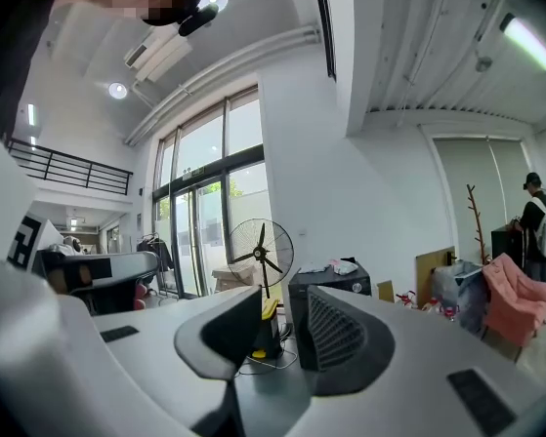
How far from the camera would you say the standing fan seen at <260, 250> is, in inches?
72.9 inches or so.

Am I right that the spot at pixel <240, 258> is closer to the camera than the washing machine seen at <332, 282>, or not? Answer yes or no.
no

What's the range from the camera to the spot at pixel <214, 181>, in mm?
Roughly 3236 millimeters.

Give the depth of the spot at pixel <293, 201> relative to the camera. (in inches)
About 83.3 inches.

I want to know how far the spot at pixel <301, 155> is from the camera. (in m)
Roughly 2.120 meters from the viewpoint.

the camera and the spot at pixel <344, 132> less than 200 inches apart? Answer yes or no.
yes

